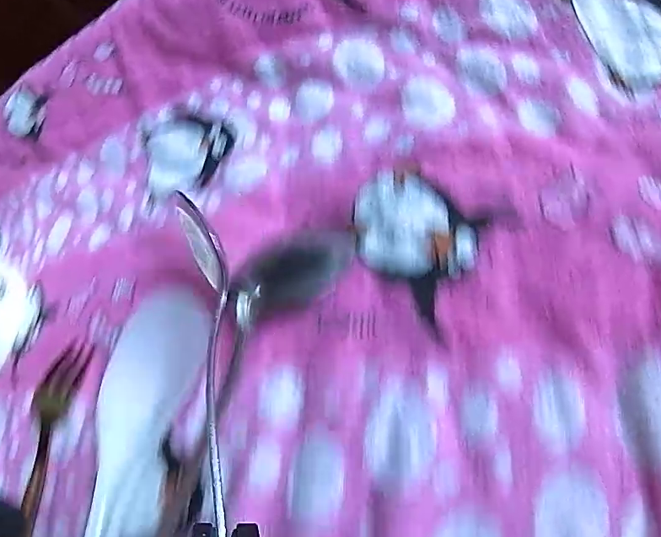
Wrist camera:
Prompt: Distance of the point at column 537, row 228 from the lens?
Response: 5.3in from the camera.

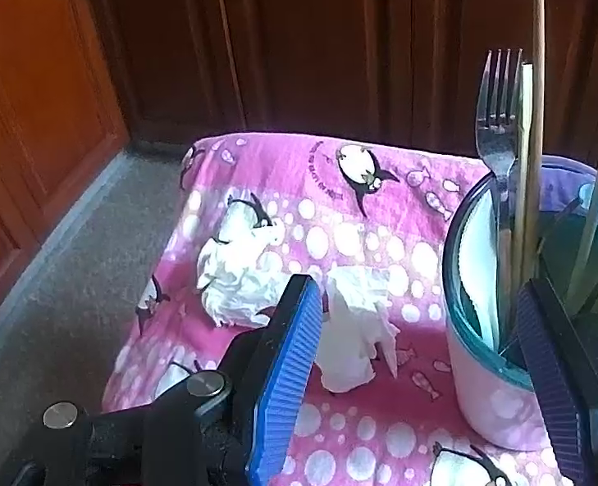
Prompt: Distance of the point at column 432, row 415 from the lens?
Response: 11.9in from the camera.

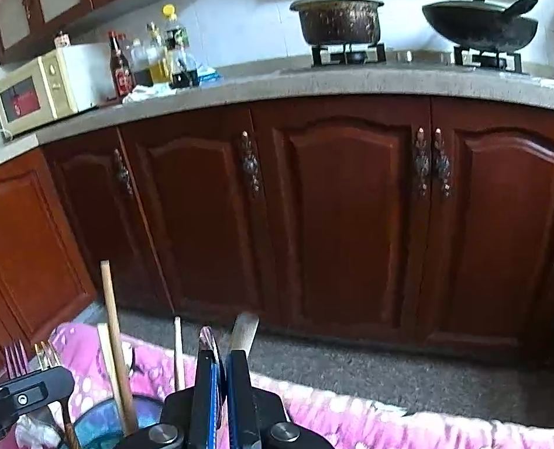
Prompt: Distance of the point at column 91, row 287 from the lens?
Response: 52.0in from the camera.

